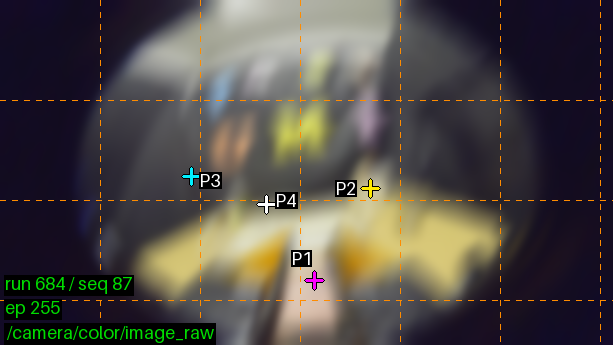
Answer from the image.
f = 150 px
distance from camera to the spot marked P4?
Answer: The spot marked P4 sits about 94.1 centimetres away.
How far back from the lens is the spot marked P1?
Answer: Looks like 21.3 centimetres.
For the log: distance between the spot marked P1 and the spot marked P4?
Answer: My estimate is 78.3 centimetres.
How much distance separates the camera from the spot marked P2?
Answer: 60.5 centimetres.
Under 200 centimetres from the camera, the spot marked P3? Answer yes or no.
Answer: yes
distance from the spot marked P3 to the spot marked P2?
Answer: About 119.7 centimetres apart.
